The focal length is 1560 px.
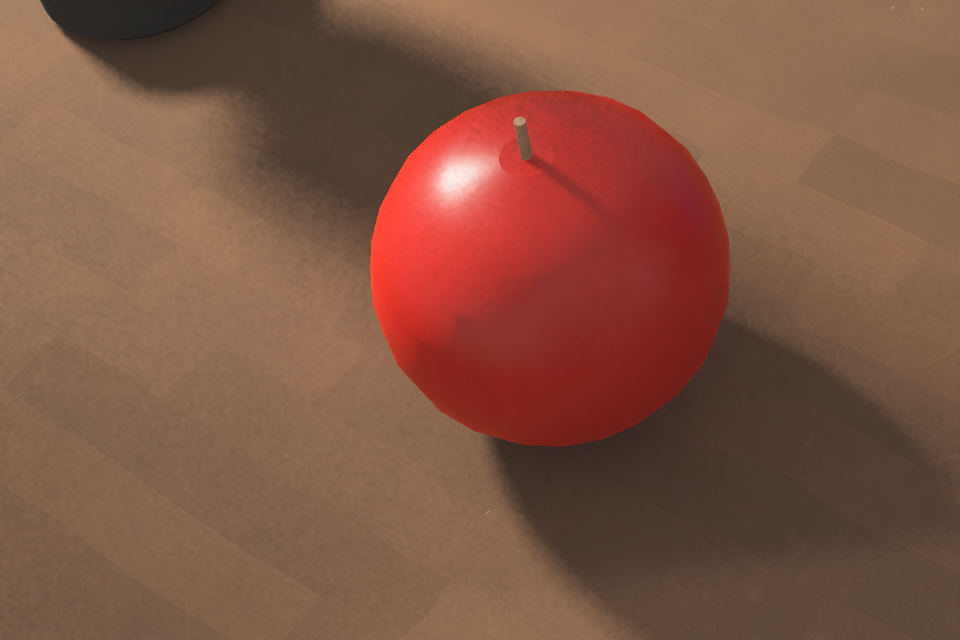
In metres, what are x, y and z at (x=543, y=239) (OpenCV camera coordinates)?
(0.013, -0.016, 0.311)

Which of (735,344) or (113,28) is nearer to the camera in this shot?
(735,344)

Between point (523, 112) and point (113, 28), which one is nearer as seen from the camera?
point (523, 112)

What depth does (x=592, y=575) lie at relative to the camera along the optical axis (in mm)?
343

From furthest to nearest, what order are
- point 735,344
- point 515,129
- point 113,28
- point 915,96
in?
1. point 113,28
2. point 915,96
3. point 735,344
4. point 515,129

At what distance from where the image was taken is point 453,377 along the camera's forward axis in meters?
0.33

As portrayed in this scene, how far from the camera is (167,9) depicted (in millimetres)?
467

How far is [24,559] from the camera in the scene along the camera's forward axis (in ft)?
1.21

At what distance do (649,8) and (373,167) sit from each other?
3.69 inches

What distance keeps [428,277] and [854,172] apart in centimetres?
13.6

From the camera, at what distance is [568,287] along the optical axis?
1.018 ft

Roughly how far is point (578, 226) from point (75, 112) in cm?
21.0

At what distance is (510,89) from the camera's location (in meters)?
0.44

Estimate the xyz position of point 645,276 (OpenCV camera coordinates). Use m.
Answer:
(0.033, -0.009, 0.314)

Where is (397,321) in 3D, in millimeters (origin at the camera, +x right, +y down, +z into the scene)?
(-18, 0, 330)

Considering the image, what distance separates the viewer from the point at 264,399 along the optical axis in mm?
387

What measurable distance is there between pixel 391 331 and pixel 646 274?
0.06 metres

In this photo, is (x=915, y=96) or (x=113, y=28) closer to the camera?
(x=915, y=96)

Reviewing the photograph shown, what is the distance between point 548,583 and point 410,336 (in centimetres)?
6.4

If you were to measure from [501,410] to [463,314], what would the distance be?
24 millimetres

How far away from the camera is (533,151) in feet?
1.05

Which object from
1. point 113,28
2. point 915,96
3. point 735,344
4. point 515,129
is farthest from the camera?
point 113,28

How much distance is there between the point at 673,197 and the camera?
0.32 m
